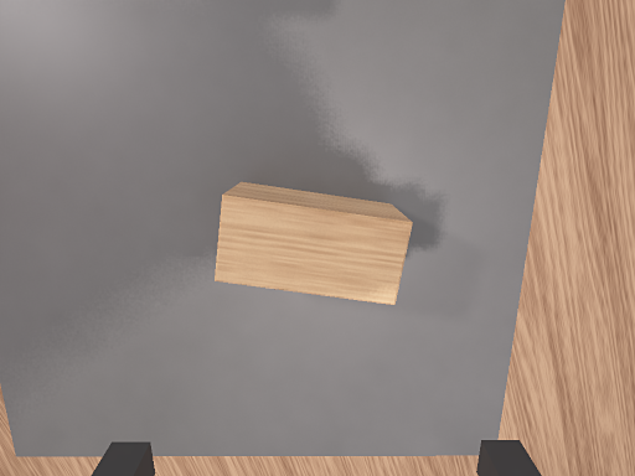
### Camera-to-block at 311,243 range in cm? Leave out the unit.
16.5

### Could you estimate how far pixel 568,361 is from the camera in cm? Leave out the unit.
23.6

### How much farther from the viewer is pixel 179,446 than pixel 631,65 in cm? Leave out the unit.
5.1

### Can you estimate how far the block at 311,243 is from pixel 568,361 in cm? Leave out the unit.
18.2

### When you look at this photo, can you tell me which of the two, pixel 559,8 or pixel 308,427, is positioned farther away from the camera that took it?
pixel 308,427

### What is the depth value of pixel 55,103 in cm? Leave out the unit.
19.4

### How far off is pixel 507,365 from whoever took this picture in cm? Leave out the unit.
23.6

